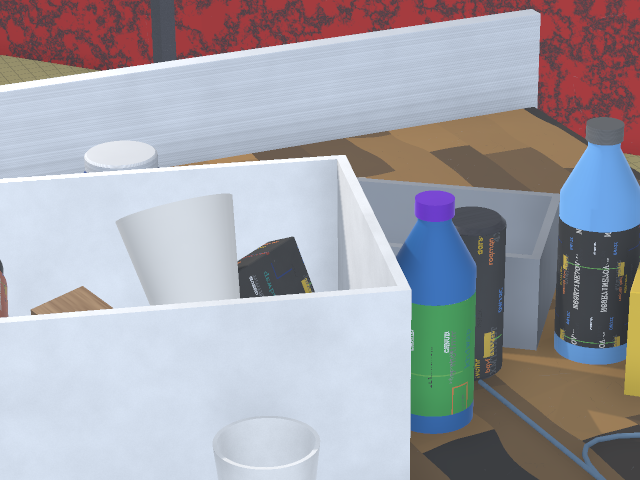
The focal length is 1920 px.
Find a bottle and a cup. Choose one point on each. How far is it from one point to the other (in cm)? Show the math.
Bottle: at (440, 317), depth ~ 143.5 cm
Cup: at (184, 250), depth ~ 137.8 cm
Gap across the image ~ 19.4 cm
Depth gap = 143.5 - 137.8 = 5.7 cm
Straight-line distance = sqrt(gap across the image**2 + depth gap**2) = sqrt(19.4**2 + 5.7**2) = 20.2 cm
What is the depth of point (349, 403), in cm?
134.1
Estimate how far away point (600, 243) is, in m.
1.53
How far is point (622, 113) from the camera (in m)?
4.45
